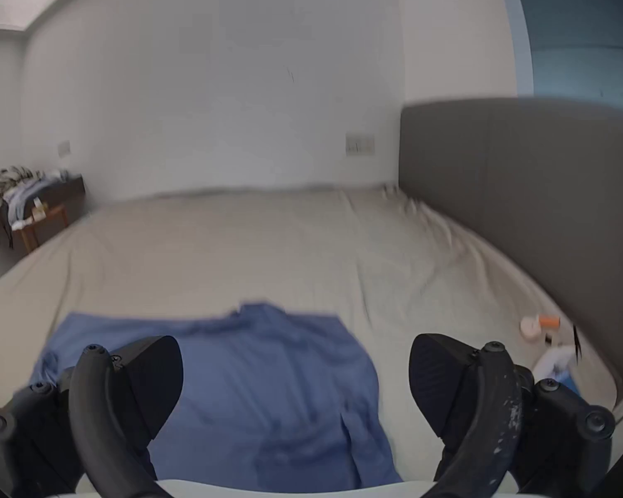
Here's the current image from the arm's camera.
point [198, 149] camera distance	120.3 centimetres
depth to point [172, 199]	122.5 centimetres
nearer the camera, point [267, 65] or point [392, 184]	point [267, 65]
